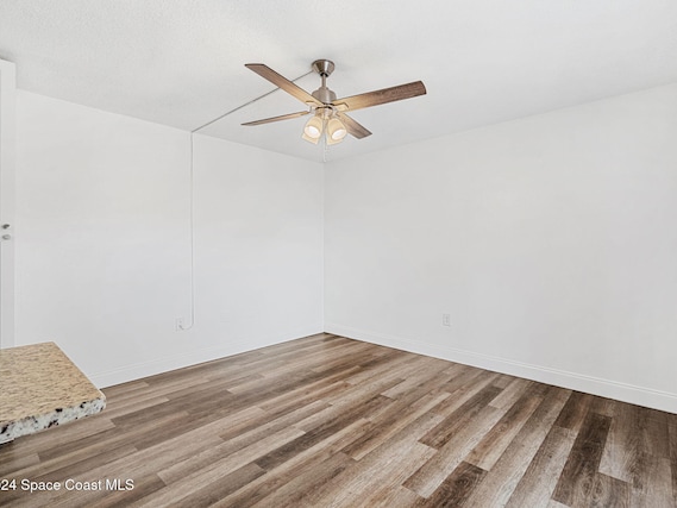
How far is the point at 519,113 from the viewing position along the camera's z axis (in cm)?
301

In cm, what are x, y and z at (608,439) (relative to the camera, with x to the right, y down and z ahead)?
(165, 113, 209)

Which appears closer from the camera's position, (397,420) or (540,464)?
(540,464)

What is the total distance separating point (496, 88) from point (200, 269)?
124 inches

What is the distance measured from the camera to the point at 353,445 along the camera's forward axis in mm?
2103

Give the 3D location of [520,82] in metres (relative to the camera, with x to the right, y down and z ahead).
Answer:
(1.29, -1.21, 2.46)

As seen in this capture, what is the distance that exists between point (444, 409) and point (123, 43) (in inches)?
122

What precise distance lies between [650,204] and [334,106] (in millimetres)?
2387

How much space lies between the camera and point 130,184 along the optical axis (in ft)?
10.7

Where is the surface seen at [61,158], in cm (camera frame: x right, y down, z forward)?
(-218, -75, 289)

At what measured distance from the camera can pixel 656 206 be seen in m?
2.47

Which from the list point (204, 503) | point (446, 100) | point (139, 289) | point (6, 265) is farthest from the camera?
point (139, 289)

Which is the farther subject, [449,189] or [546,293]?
[449,189]

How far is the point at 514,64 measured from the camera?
223 centimetres

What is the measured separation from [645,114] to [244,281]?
3.91 metres

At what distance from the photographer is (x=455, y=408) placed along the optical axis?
2.55 m

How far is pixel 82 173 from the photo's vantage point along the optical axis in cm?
299

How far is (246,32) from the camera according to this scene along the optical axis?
1.96 meters

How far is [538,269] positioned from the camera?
3.04 meters

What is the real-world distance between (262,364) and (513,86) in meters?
3.26

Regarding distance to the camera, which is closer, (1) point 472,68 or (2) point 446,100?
(1) point 472,68

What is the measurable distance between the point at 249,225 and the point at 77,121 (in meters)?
1.75

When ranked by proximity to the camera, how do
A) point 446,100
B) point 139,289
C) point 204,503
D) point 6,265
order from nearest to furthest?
point 204,503, point 6,265, point 446,100, point 139,289
